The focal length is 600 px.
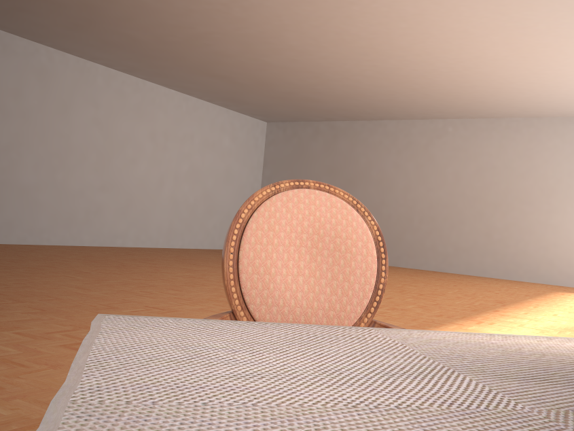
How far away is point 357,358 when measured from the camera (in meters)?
0.66

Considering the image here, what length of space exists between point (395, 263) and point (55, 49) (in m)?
9.77

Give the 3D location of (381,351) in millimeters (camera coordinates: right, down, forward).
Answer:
(112, 161, 711)

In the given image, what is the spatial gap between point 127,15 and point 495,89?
7321mm

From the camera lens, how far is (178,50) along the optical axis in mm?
11627

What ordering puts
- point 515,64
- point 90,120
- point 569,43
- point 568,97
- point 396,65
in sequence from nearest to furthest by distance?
point 569,43 → point 515,64 → point 396,65 → point 568,97 → point 90,120

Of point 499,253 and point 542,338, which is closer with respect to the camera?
point 542,338

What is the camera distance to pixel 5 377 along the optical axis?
283cm

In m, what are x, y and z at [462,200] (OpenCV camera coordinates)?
(4.50, -0.37, 15.38)

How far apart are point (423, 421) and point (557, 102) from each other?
13.9m

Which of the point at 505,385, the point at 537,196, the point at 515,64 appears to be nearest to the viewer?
the point at 505,385

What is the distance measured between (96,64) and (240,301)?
1310cm

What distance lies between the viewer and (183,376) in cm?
52

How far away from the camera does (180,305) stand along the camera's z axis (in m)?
5.61

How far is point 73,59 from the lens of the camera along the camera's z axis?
12.7m

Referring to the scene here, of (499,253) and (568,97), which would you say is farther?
(499,253)

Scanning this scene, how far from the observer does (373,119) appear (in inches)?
661

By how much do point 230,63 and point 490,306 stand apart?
7.18m

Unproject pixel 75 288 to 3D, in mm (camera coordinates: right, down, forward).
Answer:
(-2146, 742, 6169)

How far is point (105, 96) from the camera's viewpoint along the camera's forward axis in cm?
1352

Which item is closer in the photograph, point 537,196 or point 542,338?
point 542,338

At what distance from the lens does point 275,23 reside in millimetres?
9543

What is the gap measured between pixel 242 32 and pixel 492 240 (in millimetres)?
8400
